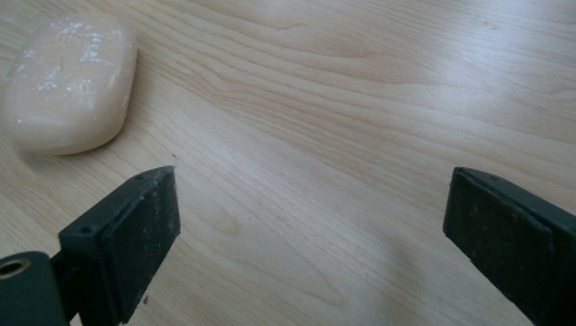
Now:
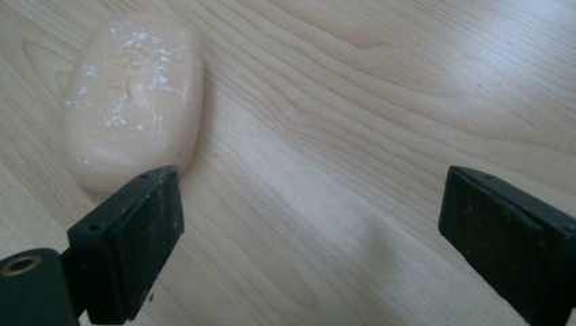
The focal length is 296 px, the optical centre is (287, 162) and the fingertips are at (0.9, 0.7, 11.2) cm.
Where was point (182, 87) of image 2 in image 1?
[111, 59]
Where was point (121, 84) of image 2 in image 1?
[55, 60]
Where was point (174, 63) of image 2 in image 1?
[105, 42]
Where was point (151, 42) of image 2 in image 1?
[85, 29]
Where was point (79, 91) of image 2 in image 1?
[18, 69]
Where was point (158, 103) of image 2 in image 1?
[87, 70]
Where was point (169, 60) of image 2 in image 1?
[100, 40]
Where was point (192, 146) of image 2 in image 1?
[121, 108]
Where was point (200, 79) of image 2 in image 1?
[131, 57]
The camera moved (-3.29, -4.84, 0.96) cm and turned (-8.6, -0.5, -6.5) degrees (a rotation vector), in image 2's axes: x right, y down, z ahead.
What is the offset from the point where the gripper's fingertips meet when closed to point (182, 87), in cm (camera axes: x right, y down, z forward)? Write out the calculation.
Match in image 1: (111, 59)
Lens distortion: small
With the camera's turn undone = (111, 59) rotated by (8.6, 0.5, 6.5) degrees = (118, -14)
Parallax in y = -14 − 87 = -101 px
Pixels from centre = -14 − 162 = -176 px
Depth = (focal length × move down − pixels from centre × move ahead) / parallax = (296 × (-4.84) − (-176) × 0.96) / (-101) = (-1432.64 − (-168.96)) / (-101) = -1263.68 / (-101) = 12.5 cm
Right of the camera = (x − centre x) × depth / focal length = (182 − 287) × 12.5 / 296 = -4.4 cm
Down from the camera = (y − centre y) × depth / focal length = (87 − 162) × 12.5 / 296 = -3.2 cm
From the fingertips = (right, down, depth) − fingertips = (-4.4, -3.2, 12.5) − (0.9, 0.7, 11.2) = (-5.3, -3.9, 1.3) cm
Between the fingers? no
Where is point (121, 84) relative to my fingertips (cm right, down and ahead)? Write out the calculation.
Match in image 1: (55, 60)
Lens distortion: small
With the camera's turn undone = (55, 60) rotated by (8.6, 0.5, 6.5) degrees = (59, -20)
Parallax in y = -20 − 84 = -104 px
Pixels from centre = -20 − 162 = -182 px
Depth = (focal length × move down − pixels from centre × move ahead) / parallax = (296 × (-4.84) − (-182) × 0.96) / (-104) = (-1432.64 − (-174.72)) / (-104) = -1257.92 / (-104) = 12.1 cm
Right of the camera = (x − centre x) × depth / focal length = (121 − 287) × 12.1 / 296 = -6.8 cm
Down from the camera = (y − centre y) × depth / focal length = (84 − 162) × 12.1 / 296 = -3.2 cm
From the fingertips = (right, down, depth) − fingertips = (-6.8, -3.2, 12.1) − (0.9, 0.7, 11.2) = (-7.7, -3.9, 0.9) cm
Between the fingers? no
